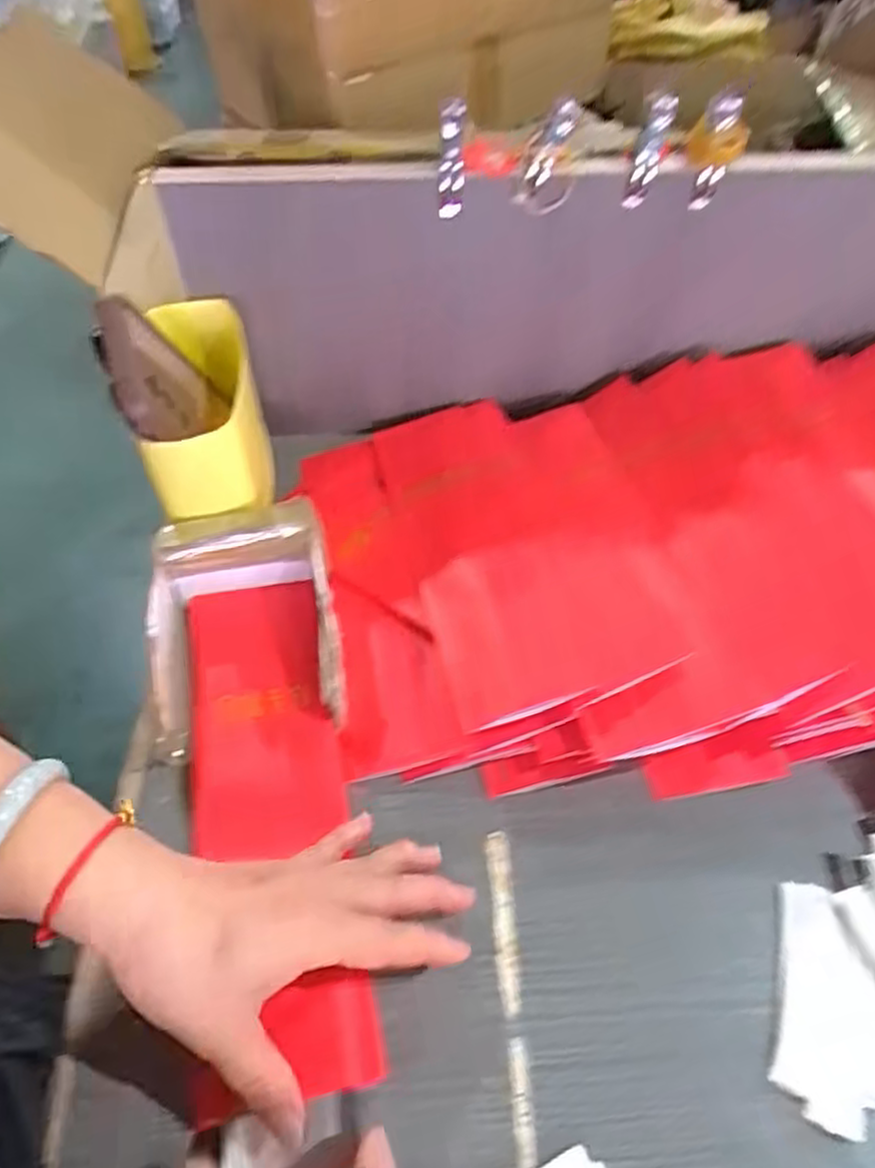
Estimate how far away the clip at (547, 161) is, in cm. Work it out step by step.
Edges: (566, 98), (537, 213)
Physical size ≈ 7.2 cm
Size in pixels = √((566 − 537)² + (213 − 98)²) = 119 px
Focal length ≈ 710 px
Distance from the camera = focal length × physical size / size in pixels = 710 × 7.2 / 119 = 43.0 cm
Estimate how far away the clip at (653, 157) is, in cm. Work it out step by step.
Edges: (667, 91), (633, 208)
Physical size ≈ 7.5 cm
Size in pixels = √((667 − 633)² + (208 − 91)²) = 122 px
Distance from the camera = focal length × physical size / size in pixels = 710 × 7.5 / 122 = 43.6 cm
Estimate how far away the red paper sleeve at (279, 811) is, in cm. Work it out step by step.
Edges: (299, 581), (306, 1098)
Physical size ≈ 28.0 cm
Size in pixels = √((306 − 299)² + (1098 − 581)²) = 517 px
Distance from the camera = focal length × physical size / size in pixels = 710 × 28.0 / 517 = 38.5 cm
